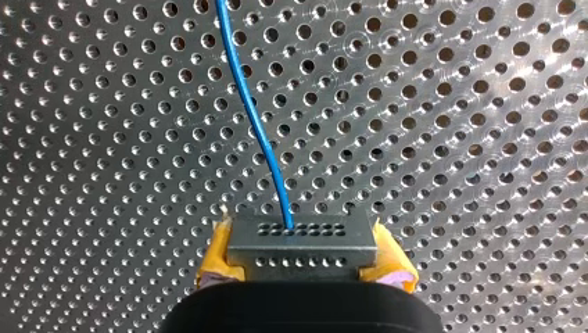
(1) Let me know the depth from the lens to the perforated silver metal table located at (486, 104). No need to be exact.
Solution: That's 25 centimetres.
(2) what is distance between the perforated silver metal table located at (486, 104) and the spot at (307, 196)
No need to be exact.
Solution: Straight line: 13 centimetres.
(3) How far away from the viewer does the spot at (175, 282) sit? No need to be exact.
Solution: Around 36 centimetres.
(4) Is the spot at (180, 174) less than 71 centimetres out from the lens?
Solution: yes
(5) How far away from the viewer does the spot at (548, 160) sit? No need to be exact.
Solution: Approximately 26 centimetres.
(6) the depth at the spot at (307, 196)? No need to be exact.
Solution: About 30 centimetres from the camera.
